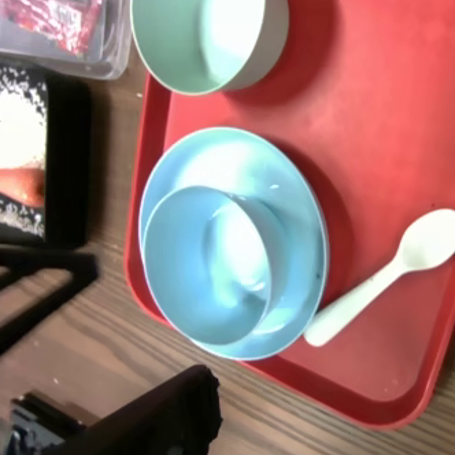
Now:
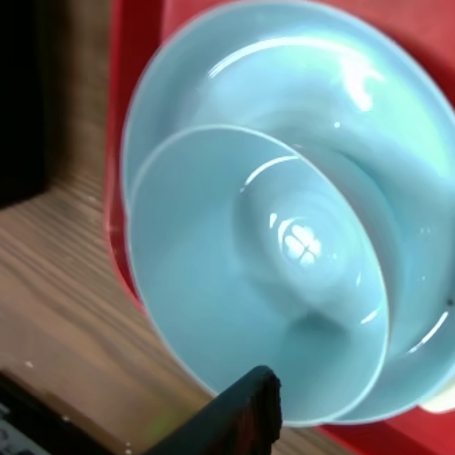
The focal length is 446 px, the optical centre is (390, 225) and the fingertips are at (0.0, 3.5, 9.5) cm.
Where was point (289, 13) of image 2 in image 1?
[223, 133]
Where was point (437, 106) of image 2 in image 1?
[295, 174]
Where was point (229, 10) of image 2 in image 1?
[194, 134]
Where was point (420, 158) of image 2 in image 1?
[296, 200]
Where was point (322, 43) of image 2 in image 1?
[241, 147]
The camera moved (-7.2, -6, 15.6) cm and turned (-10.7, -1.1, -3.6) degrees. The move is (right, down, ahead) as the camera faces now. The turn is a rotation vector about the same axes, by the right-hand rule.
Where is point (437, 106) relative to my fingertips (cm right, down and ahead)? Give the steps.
Same point in image 1: (295, 174)
Lens distortion: small
Corrected for the turn = (295, 174) rotated by (10.7, 1.1, 3.6) degrees = (306, 81)
Shift in x = 306 - 437 = -131 px
Pixels from centre = 306 - 390 = -84 px
Depth = (focal length * move right - pixels from centre * move ahead) / shift = (446 * (-7.2) - (-84) * 15.6) / (-131) = (-3211.2 - (-1310.4)) / (-131) = -1900.8 / (-131) = 14.5 cm
Right of the camera = (x - centre x) * depth / focal length = (437 - 390) * 14.5 / 446 = 1.5 cm
Down from the camera = (y - centre y) * depth / focal length = (106 - 225) * 14.5 / 446 = -3.9 cm
Offset = (right, down, depth) - fingertips = (1.5, -3.9, 14.5) - (0.0, 3.5, 9.5) = (1.5, -7.4, 5.0) cm
Between the fingers? no
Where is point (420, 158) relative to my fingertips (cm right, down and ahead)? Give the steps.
Same point in image 1: (296, 200)
Lens distortion: small
Corrected for the turn = (296, 200) rotated by (10.7, 1.1, 3.6) degrees = (307, 109)
Shift in x = 307 - 420 = -113 px
Pixels from centre = 307 - 390 = -83 px
Depth = (focal length * move right - pixels from centre * move ahead) / shift = (446 * (-7.2) - (-83) * 15.6) / (-113) = (-3211.2 - (-1294.8)) / (-113) = -1916.4 / (-113) = 17.0 cm
Right of the camera = (x - centre x) * depth / focal length = (420 - 390) * 17.0 / 446 = 1.1 cm
Down from the camera = (y - centre y) * depth / focal length = (158 - 225) * 17.0 / 446 = -2.6 cm
Offset = (right, down, depth) - fingertips = (1.1, -2.6, 17.0) - (0.0, 3.5, 9.5) = (1.1, -6.1, 7.5) cm
Between the fingers? no
